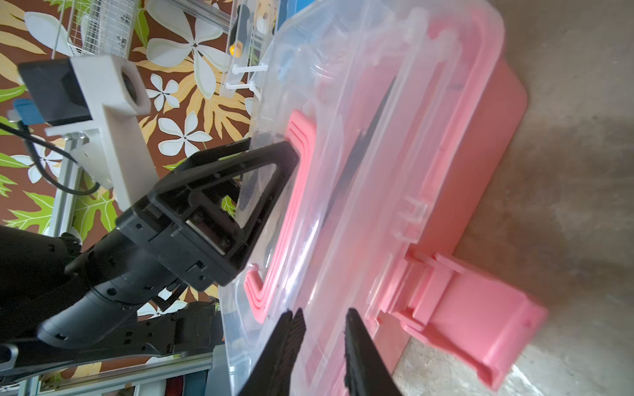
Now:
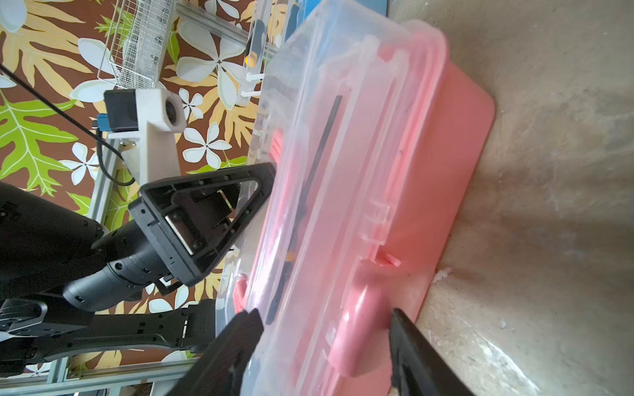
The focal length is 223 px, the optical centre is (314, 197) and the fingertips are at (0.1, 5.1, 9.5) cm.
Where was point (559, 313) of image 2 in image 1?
[564, 327]
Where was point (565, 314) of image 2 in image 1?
[570, 328]
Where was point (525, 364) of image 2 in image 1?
[530, 372]
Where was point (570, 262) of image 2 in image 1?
[575, 281]
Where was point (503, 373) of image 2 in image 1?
[508, 379]
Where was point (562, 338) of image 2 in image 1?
[566, 350]
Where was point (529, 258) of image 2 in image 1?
[535, 274]
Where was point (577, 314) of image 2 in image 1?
[580, 329]
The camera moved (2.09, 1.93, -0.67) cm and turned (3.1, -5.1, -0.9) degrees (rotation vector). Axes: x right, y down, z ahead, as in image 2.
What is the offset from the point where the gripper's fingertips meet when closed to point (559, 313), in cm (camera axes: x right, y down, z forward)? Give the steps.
In image 1: (564, 327)
Lens distortion: small
Without the rotation = (564, 327) rotated by (-3.1, 5.1, 0.9) degrees = (622, 365)
Disparity in x = 622 - 559 = 63 px
Pixels from centre = 622 - 314 = 308 px
Depth = (focal length · move right - pixels from centre · move ahead) / disparity = (223 · 2.09 - 308 · (-0.67)) / 63 = (466.07 - (-206.36)) / 63 = 672.43 / 63 = 10.7 cm
Right of the camera ≈ 11.9 cm
Down from the camera ≈ 5.2 cm
Offset = (right, down, depth) - fingertips = (11.9, 5.2, 10.7) - (0.1, 5.1, 9.5) = (11.8, 0.1, 1.2) cm
Between the fingers? no
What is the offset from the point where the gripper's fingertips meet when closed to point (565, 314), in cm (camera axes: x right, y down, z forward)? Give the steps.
In image 1: (570, 328)
Lens distortion: small
Without the rotation = (570, 328) rotated by (-3.1, 5.1, 0.9) degrees = (630, 367)
Disparity in x = 630 - 565 = 65 px
Pixels from centre = 630 - 314 = 316 px
Depth = (focal length · move right - pixels from centre · move ahead) / disparity = (223 · 2.09 - 316 · (-0.67)) / 65 = (466.07 - (-211.72)) / 65 = 677.79 / 65 = 10.4 cm
Right of the camera ≈ 11.8 cm
Down from the camera ≈ 5.1 cm
Offset = (right, down, depth) - fingertips = (11.8, 5.1, 10.4) - (0.1, 5.1, 9.5) = (11.7, 0.0, 0.9) cm
Between the fingers? no
